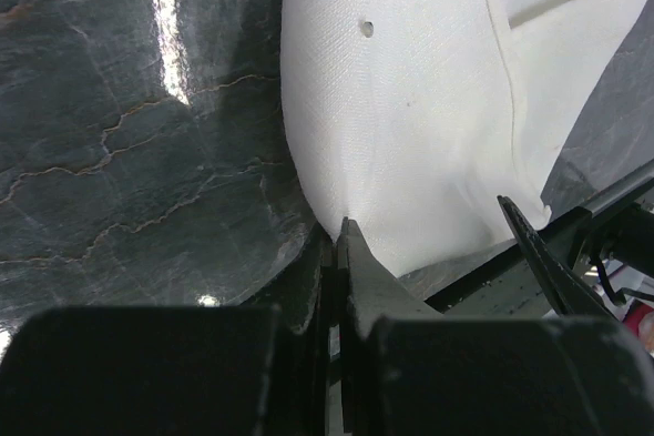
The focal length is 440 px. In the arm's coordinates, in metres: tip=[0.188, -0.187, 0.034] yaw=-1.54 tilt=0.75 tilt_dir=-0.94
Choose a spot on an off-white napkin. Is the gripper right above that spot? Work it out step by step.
Off-white napkin: pixel (423, 72)
Going straight down, the gripper lands at: (290, 193)
Error right in the image ≈ 0.062 m
Error up in the image ≈ 0.039 m
Image right, in the arm's axes = (cos(yaw), sin(yaw)) = (cos(-1.54), sin(-1.54)) = (0.031, -1.000)
Image up, in the arm's axes = (-sin(yaw), cos(yaw)) = (1.000, 0.031)
Move = error right × image right + error up × image up = 0.062 × (0.031, -1.000) + 0.039 × (1.000, 0.031) = (0.041, -0.061) m
New position = tip + move = (0.188, -0.187) + (0.041, -0.061) = (0.229, -0.248) m
Distance to move = √(0.041² + (-0.061)²) = 0.073 m
Lined up (within 0.02 m)? 0.073 ≥ 0.02, so no
